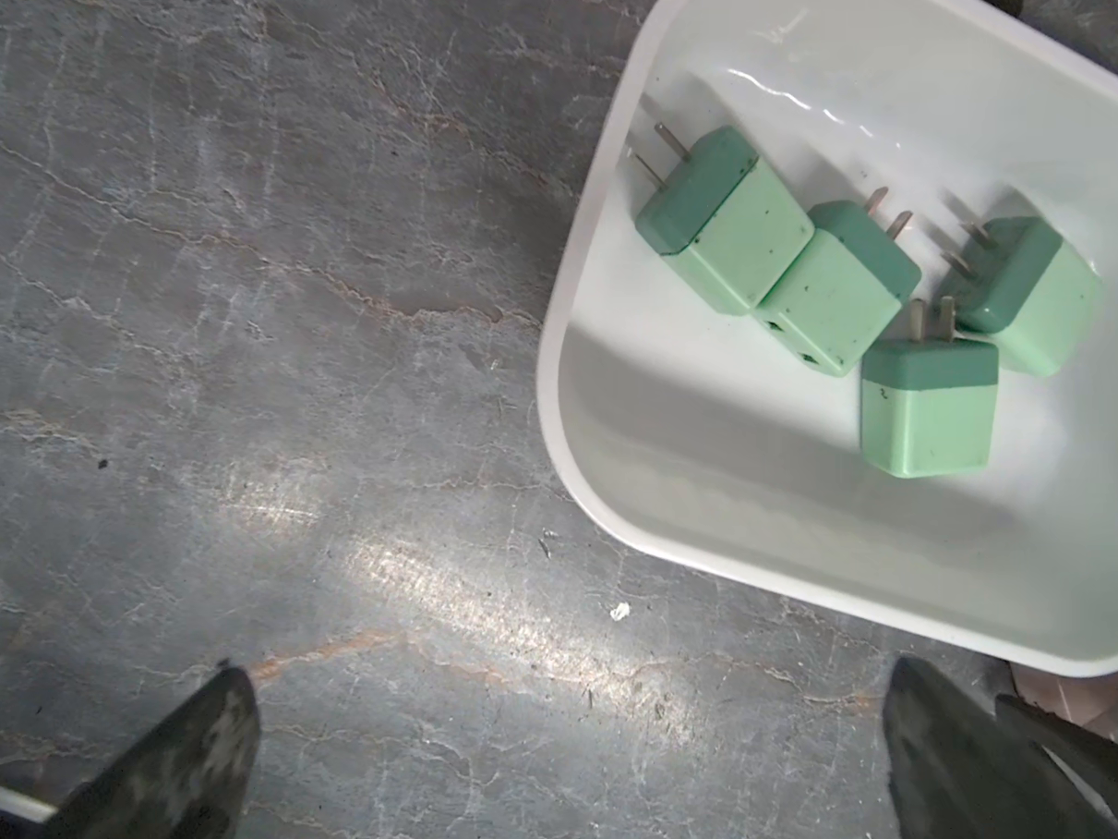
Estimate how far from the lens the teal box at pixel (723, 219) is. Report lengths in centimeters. 20.2 cm
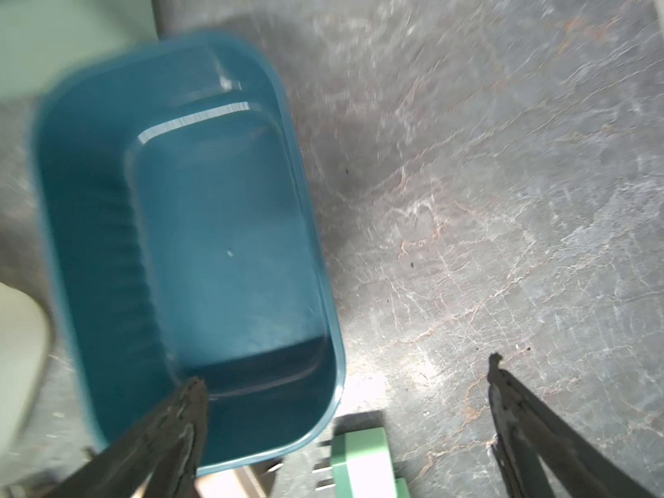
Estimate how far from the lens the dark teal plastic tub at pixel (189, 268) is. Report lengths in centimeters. 23.5 cm
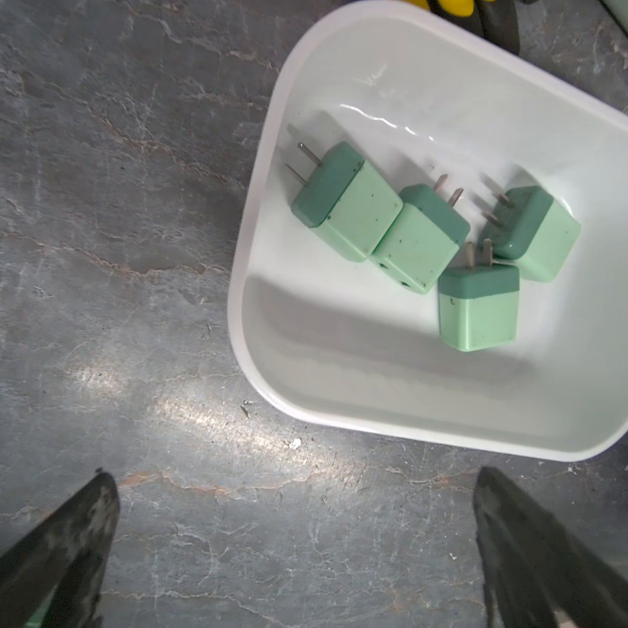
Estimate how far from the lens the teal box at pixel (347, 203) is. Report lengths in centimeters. 18.0 cm
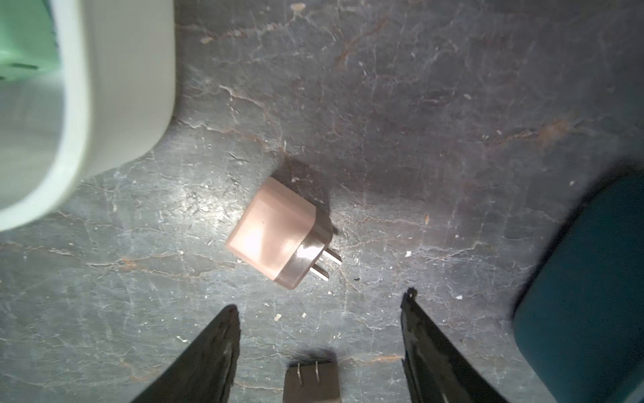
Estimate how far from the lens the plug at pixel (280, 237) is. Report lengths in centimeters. 11.6 cm
